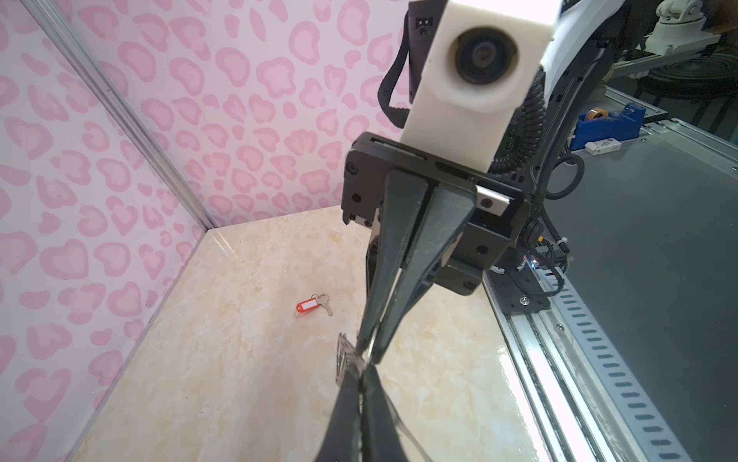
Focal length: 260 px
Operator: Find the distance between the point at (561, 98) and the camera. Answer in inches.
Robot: 11.6 inches.
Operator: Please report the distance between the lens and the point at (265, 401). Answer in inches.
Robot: 16.2 inches.
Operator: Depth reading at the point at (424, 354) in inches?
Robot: 16.0 inches.
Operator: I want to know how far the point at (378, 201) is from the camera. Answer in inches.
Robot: 6.1 inches.
